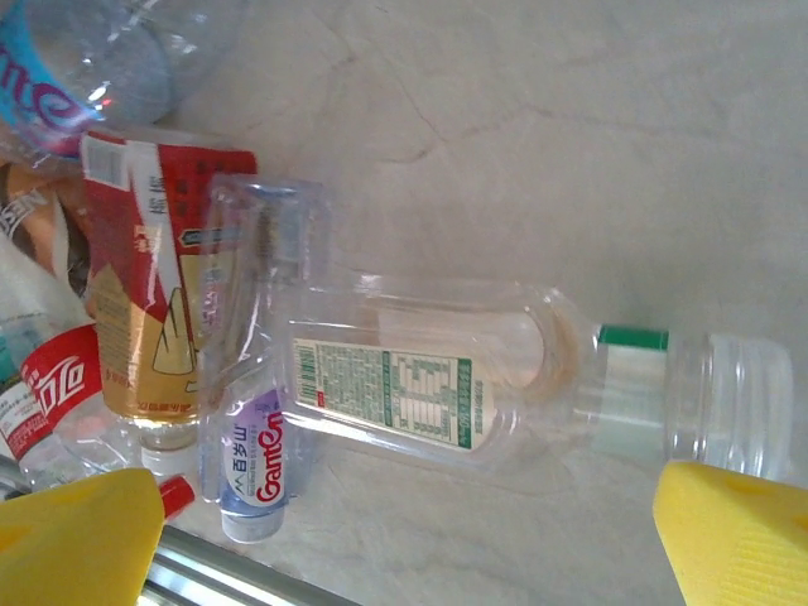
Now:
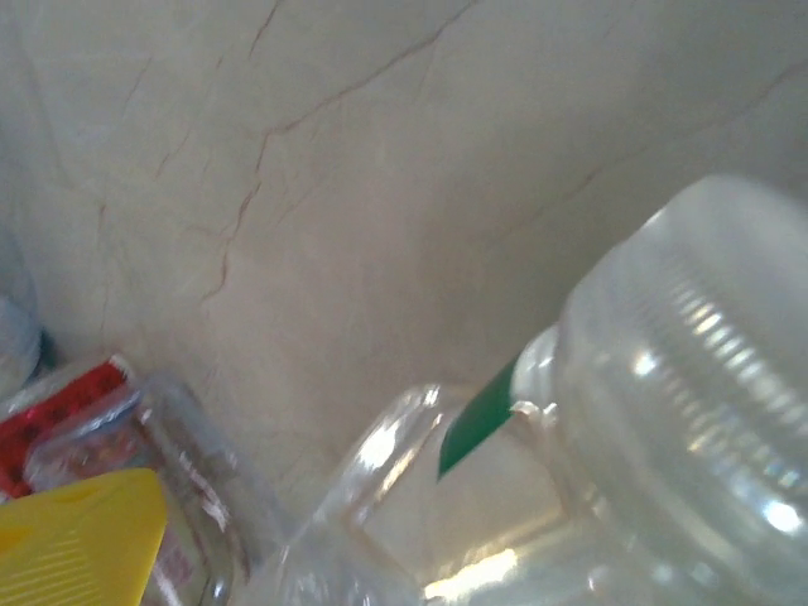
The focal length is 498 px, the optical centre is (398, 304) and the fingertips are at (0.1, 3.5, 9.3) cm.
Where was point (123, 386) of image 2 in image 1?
[256, 175]
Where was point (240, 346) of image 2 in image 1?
[386, 203]
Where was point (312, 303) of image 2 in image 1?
[472, 208]
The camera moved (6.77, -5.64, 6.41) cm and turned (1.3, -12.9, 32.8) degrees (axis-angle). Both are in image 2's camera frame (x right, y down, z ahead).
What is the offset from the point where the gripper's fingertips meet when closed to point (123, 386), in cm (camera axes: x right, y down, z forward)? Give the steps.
Same point in image 1: (256, 175)
Lens distortion: small
With the camera's turn undone = (256, 175) rotated by (-1.3, 12.9, -32.8) degrees = (325, 254)
Parallax in x = 325 - 123 = 202 px
Pixels from centre = 325 - 398 = -73 px
Depth = (focal length · move right - pixels from centre · move ahead) / parallax = (498 · 6.77 - (-73) · 6.41) / 202 = (3371.46 - (-467.93)) / 202 = 3839.39 / 202 = 19.0 cm
Right of the camera = (x - centre x) · depth / focal length = (123 - 398) · 19.0 / 498 = -10.5 cm
Down from the camera = (y - centre y) · depth / focal length = (386 - 304) · 19.0 / 498 = 3.1 cm
From the fingertips = (right, down, depth) - fingertips = (-10.5, 3.1, 19.0) - (0.1, 3.5, 9.3) = (-10.6, -0.4, 9.7) cm
Between the fingers? no
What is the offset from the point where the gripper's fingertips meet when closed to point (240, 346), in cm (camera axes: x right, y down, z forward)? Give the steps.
Same point in image 1: (386, 203)
Lens distortion: small
With the camera's turn undone = (386, 203) rotated by (-1.3, 12.9, -32.8) degrees = (443, 205)
Parallax in x = 443 - 240 = 203 px
Pixels from centre = 443 - 398 = 45 px
Depth = (focal length · move right - pixels from centre · move ahead) / parallax = (498 · 6.77 - 45 · 6.41) / 203 = (3371.46 - 288.45) / 203 = 3083.01 / 203 = 15.2 cm
Right of the camera = (x - centre x) · depth / focal length = (240 - 398) · 15.2 / 498 = -4.8 cm
Down from the camera = (y - centre y) · depth / focal length = (346 - 304) · 15.2 / 498 = 1.3 cm
From the fingertips = (right, down, depth) - fingertips = (-4.8, 1.3, 15.2) - (0.1, 3.5, 9.3) = (-4.9, -2.2, 5.9) cm
Between the fingers? no
